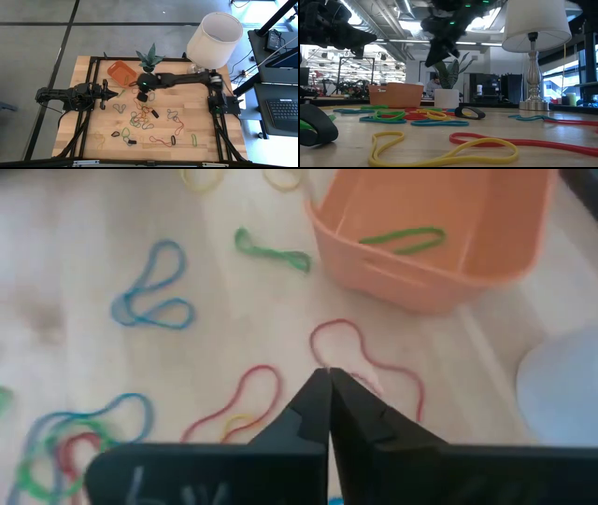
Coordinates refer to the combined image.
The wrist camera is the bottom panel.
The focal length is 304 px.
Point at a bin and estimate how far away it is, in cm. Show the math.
Position in the image: (411, 272)
Edges: (317, 241), (539, 241)
Span in pixels = 539 - 317 = 222 px
Real span ≈ 13.2 cm
Distance = focal length * real span / span in pixels = 304 * 13.2 / 222 = 18.1 cm
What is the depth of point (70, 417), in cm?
23.5
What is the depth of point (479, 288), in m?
0.181
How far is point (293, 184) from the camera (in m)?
0.300
